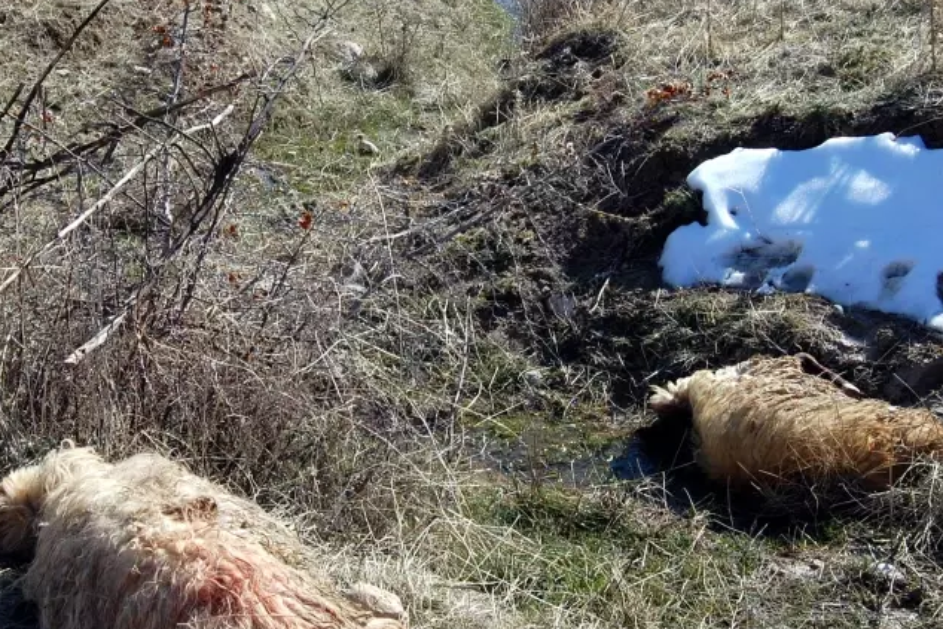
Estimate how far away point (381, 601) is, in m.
3.621
